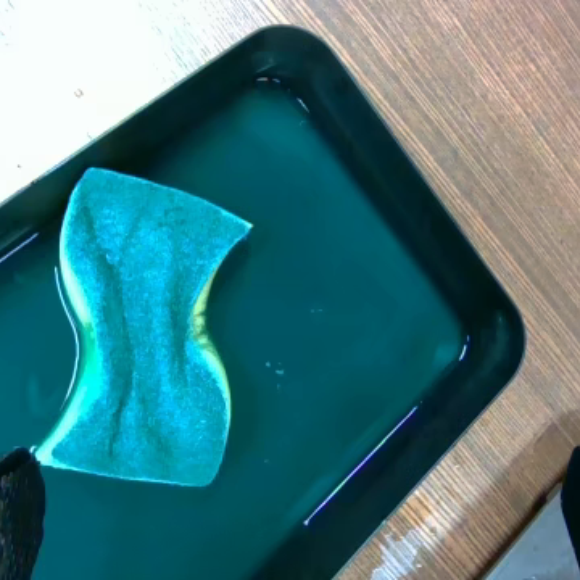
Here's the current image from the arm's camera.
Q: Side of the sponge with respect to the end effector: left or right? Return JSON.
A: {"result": "left"}
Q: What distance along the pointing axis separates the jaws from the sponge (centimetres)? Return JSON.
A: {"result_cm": 9}
